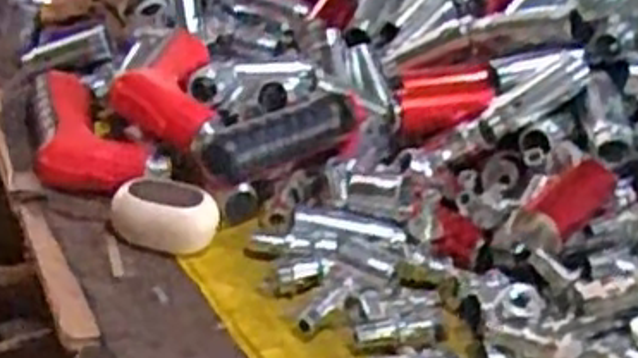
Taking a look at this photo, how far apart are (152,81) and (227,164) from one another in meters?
0.101

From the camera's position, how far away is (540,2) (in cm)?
77.9

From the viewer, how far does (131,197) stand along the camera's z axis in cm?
62.8

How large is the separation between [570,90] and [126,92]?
0.947 feet

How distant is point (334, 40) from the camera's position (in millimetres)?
787

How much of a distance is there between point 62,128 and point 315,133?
164 mm

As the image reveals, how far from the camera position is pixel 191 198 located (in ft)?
2.062

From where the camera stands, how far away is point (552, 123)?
2.314 ft

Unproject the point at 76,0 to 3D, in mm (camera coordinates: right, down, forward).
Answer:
(-198, -146, 856)

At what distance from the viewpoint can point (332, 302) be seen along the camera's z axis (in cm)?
59.8

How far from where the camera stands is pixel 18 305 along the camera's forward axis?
1323 mm

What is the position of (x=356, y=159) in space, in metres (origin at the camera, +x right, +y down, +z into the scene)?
(0.023, -0.012, 0.681)

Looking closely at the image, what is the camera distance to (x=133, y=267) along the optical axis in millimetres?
610

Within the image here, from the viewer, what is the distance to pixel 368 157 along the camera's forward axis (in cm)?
69.2

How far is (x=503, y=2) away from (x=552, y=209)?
0.731 ft

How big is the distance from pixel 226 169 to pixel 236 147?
0.016 meters

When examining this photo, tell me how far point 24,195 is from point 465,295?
0.902 ft

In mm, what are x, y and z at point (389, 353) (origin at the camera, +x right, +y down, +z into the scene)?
(36, 92, 568)
